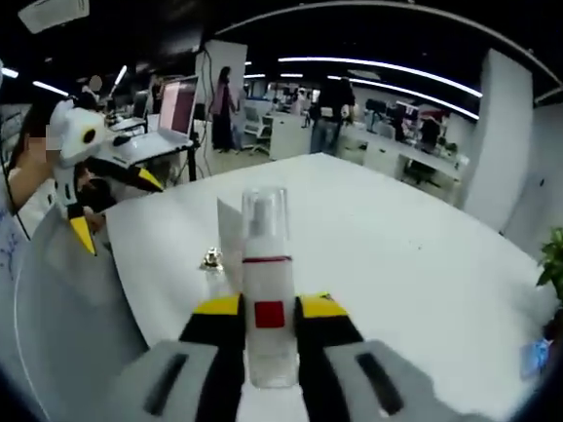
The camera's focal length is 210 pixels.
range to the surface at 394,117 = 357.5 cm
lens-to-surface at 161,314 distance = 25.0 cm
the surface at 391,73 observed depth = 332.9 cm
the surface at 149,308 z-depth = 25.2 cm
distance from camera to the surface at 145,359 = 4.6 cm
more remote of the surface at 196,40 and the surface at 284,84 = The surface at 284,84
